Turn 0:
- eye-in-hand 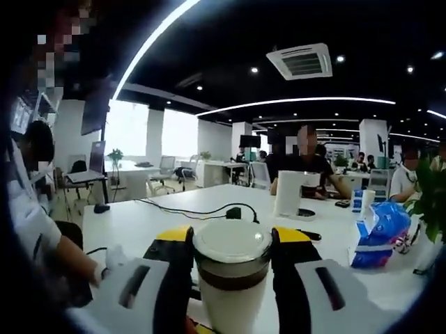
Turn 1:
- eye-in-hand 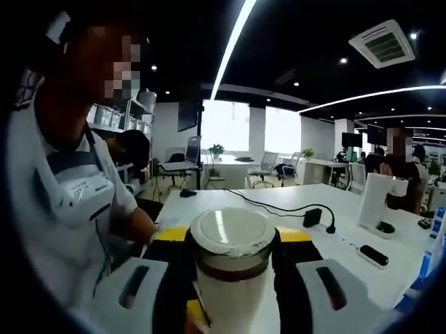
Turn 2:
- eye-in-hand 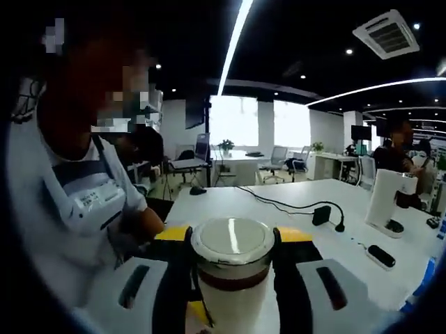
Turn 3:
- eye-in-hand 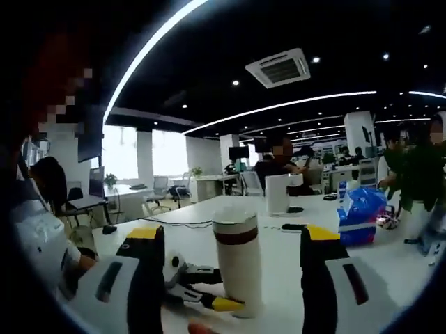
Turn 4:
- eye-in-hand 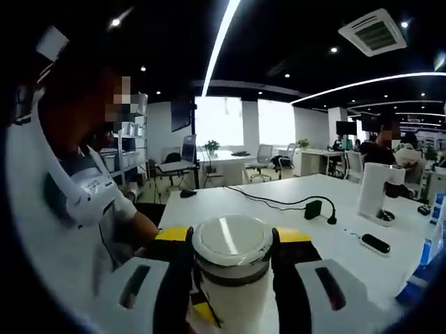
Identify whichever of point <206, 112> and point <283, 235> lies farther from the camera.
point <206, 112>
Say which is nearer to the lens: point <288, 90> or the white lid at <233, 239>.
the white lid at <233, 239>
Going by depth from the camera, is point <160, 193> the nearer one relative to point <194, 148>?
nope
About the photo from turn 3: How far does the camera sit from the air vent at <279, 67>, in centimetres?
about 210.1 centimeters
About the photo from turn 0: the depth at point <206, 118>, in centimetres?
about 601.2 centimeters
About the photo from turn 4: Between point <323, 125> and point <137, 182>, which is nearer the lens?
point <137, 182>
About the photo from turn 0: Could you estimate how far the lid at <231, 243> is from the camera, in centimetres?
about 8.7 centimeters
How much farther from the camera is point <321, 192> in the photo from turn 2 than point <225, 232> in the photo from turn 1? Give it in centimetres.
67.8 centimeters
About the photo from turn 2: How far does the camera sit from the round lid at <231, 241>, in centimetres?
about 8.4 centimeters
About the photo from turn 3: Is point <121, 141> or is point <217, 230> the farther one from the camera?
point <121, 141>
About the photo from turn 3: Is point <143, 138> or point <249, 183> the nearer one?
point <249, 183>
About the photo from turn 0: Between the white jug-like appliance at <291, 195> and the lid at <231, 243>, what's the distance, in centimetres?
about 61.7 centimeters
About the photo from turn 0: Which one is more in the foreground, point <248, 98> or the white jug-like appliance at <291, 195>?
the white jug-like appliance at <291, 195>
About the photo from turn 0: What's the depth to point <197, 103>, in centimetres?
about 477.1 centimeters
